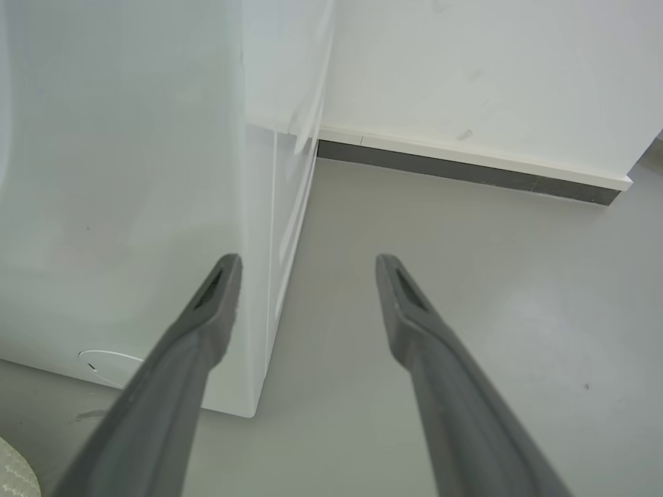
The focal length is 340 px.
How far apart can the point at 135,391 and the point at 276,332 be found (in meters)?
0.42

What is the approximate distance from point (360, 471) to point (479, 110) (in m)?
0.66

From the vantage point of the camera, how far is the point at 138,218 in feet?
0.52

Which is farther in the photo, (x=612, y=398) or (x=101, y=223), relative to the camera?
(x=612, y=398)

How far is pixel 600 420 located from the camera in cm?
46.2

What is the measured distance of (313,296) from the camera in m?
0.53

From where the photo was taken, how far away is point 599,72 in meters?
0.62

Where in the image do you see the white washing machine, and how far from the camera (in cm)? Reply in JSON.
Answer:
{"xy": [69, 206], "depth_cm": 15.6}

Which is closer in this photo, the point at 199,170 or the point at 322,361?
the point at 199,170

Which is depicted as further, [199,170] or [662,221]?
[662,221]

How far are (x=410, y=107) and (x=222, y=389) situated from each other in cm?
63.4

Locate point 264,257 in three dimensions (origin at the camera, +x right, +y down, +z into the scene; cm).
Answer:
(-4.7, 0.6, 23.6)

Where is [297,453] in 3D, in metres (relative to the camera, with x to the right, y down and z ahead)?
(-0.038, 0.229, 0.376)

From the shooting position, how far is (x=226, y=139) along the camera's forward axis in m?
0.12

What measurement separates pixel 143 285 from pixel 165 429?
162 mm

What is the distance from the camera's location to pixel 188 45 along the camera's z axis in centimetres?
10.2

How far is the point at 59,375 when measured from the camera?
0.38 metres

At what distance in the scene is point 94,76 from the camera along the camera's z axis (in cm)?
11.0
